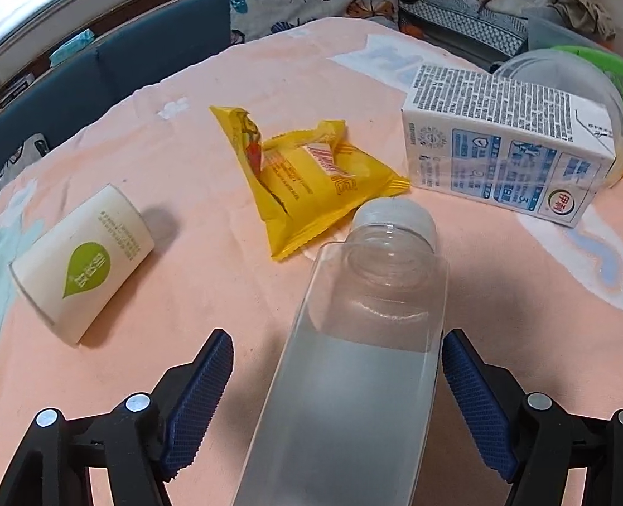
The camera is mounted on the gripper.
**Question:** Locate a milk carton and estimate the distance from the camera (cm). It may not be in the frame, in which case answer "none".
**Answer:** x=497, y=145, 13.8 centimeters

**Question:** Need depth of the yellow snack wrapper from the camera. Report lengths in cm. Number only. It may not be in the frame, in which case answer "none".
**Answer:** 17.3

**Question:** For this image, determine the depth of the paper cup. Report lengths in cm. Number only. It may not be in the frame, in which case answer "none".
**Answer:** 15.4

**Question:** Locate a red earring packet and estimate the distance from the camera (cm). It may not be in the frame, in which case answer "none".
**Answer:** none

